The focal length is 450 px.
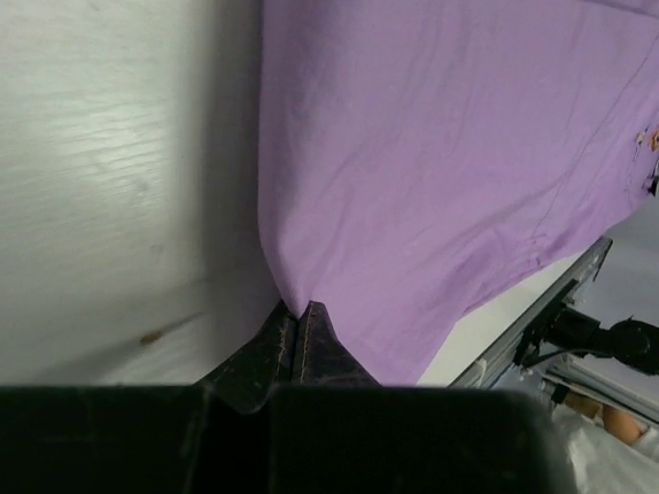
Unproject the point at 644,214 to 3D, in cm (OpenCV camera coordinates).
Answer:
(56.4, -5.8, 81.3)

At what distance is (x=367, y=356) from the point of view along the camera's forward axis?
0.803ft

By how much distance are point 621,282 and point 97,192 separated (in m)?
0.996

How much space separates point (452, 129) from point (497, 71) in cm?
3.8

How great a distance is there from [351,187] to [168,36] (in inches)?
3.26

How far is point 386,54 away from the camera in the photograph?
15.3cm

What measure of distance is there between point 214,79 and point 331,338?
0.072 meters

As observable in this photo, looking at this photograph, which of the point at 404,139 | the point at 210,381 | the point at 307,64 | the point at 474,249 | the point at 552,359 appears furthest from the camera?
the point at 552,359

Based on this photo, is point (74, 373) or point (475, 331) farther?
point (475, 331)

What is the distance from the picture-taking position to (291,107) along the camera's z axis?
5.14 inches

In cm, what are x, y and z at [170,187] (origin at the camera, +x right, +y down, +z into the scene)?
(-4.3, -1.6, 12.0)

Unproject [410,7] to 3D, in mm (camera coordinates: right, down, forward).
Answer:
(27, -80, 152)

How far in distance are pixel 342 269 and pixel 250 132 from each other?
0.236ft

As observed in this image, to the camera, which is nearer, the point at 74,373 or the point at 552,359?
the point at 74,373

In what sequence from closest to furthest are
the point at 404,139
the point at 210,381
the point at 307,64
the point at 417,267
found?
1. the point at 210,381
2. the point at 307,64
3. the point at 404,139
4. the point at 417,267

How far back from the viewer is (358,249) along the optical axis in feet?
0.621

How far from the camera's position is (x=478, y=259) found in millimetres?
298

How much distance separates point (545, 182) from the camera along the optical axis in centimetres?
33.3

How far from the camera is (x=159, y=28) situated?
0.102 m

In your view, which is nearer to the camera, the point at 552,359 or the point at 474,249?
the point at 474,249

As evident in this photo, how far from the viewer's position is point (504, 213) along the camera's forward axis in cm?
29.8

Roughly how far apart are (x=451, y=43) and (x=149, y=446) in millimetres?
186

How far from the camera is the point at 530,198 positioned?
0.324 metres
